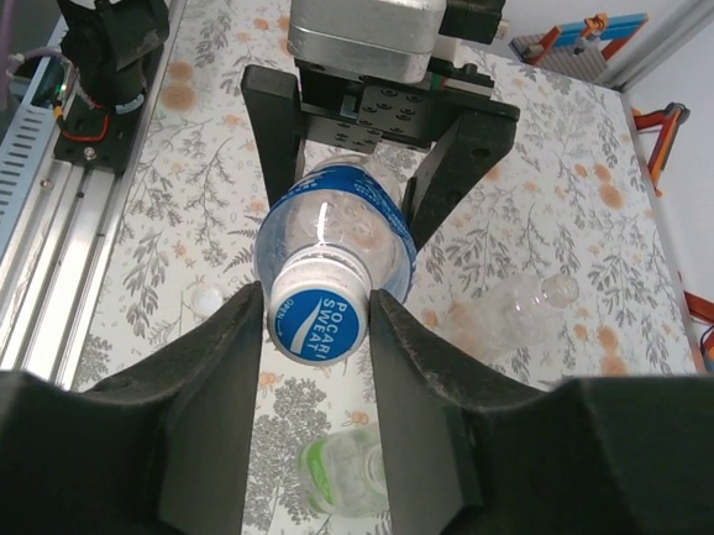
> If the arm must stay on the far side of the green-tinted bottle located at [350, 480] from the loose white cap located at [205, 300], which side of the green-tinted bottle located at [350, 480] should it be on, right or left?
right
> If the loose white cap located at [205, 300] were exchanged with the green-tinted bottle located at [350, 480], would the loose white cap located at [205, 300] have to travel rightward in the camera's view?
yes
